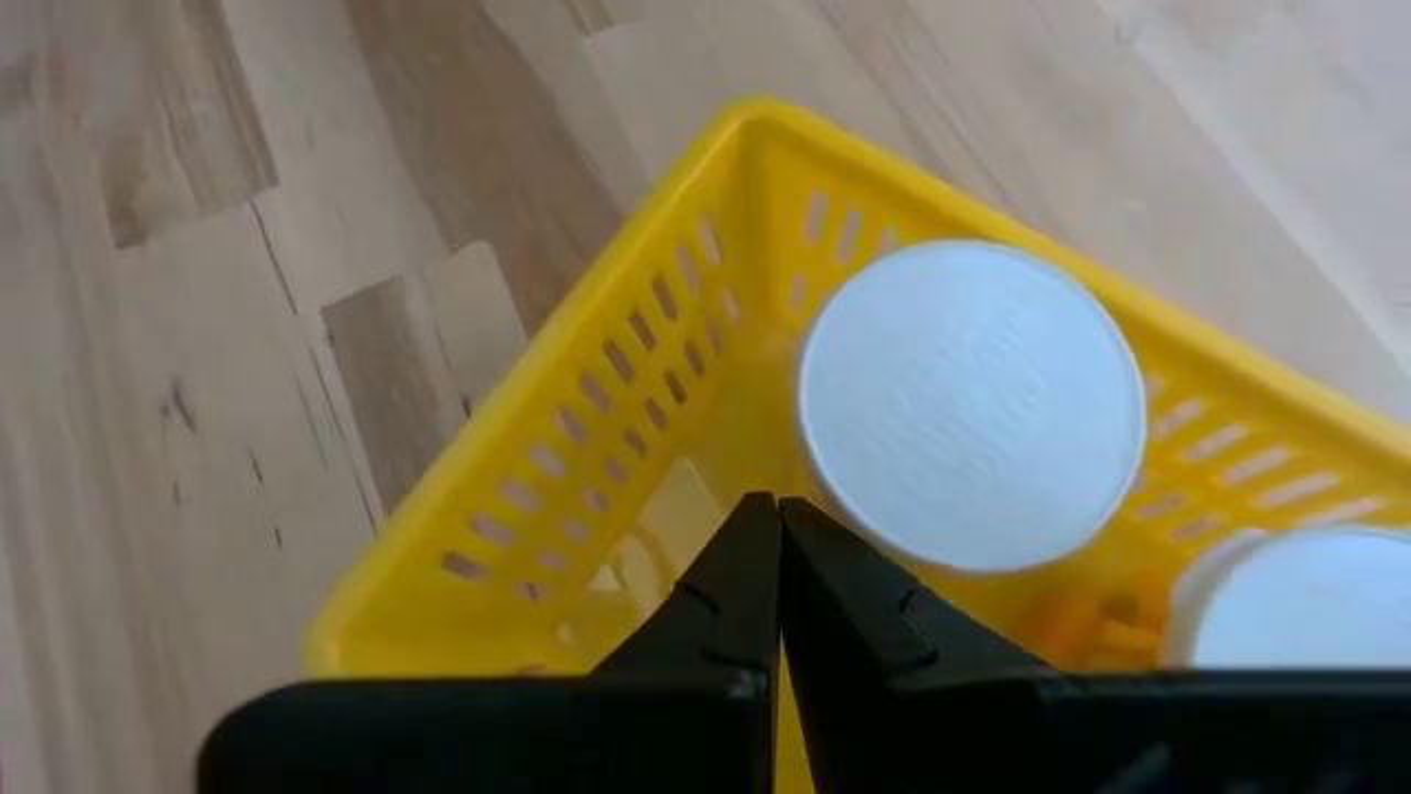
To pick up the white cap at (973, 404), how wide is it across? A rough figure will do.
42 mm

